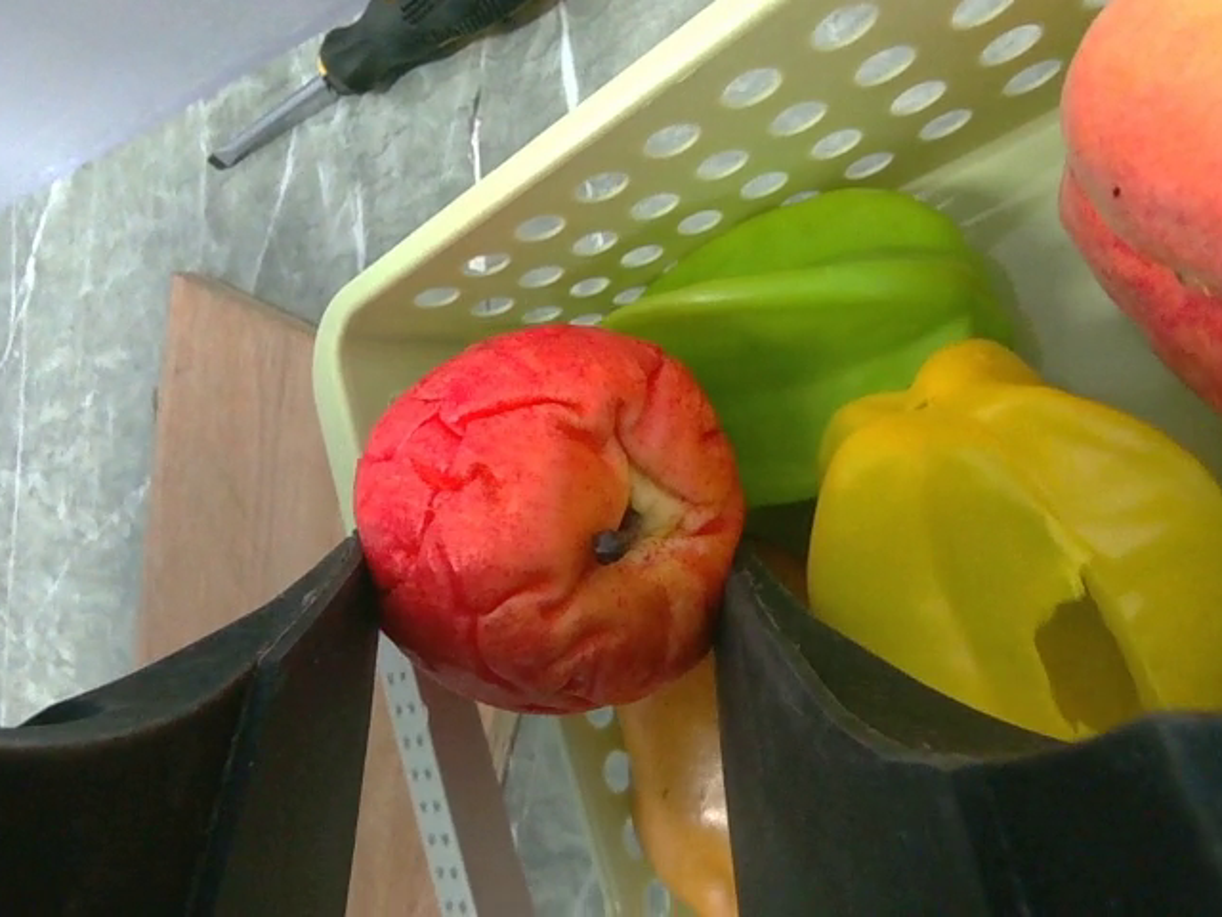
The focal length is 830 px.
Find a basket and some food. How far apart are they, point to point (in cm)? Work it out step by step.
Basket: pixel (799, 96), depth ≈ 12.6 cm
Food: pixel (545, 497), depth ≈ 11.2 cm
Gap in the image plane ≈ 7.1 cm
Depth gap = 12.6 − 11.2 = 1.4 cm
Straight-line distance = √(gap in the image plane² + depth gap²) = √(7.1² + 1.4²) = 7.2 cm
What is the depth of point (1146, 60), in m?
0.087
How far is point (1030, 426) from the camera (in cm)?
10.4
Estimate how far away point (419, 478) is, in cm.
11.7
